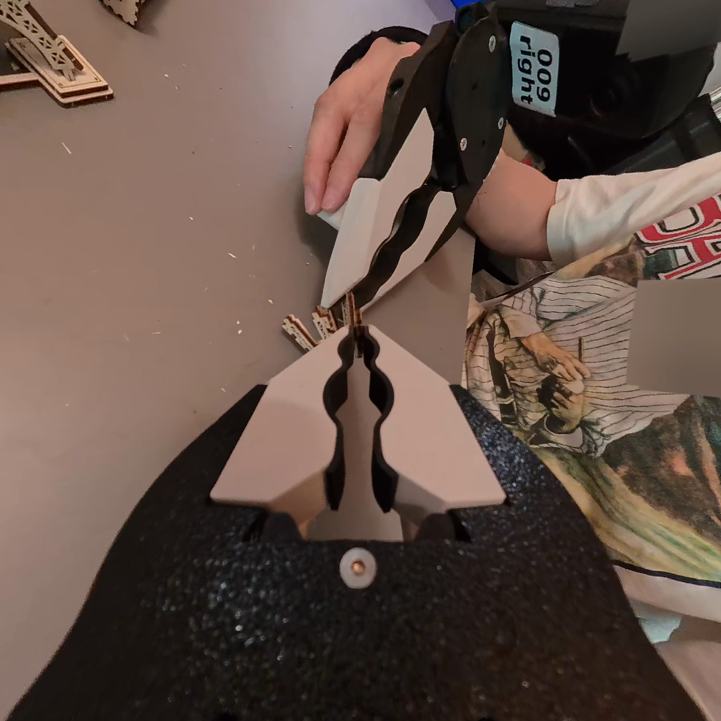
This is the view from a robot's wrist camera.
How far is pixel column 126, row 316 from where the picture was taken (cm)? Round it.
13 cm
Which has the lower depth value, pixel column 636, row 691 or pixel column 515, row 404?
pixel column 636, row 691
Which of pixel column 309, row 506 and pixel column 384, row 58 is at the front, depth-wise?
pixel column 309, row 506
In terms of depth, which comes first from the camera: pixel column 423, row 336 or pixel column 388, row 414?
pixel column 388, row 414
how far apart pixel column 126, row 316 and pixel column 388, row 414
Measure in cm. Round it.
12 cm
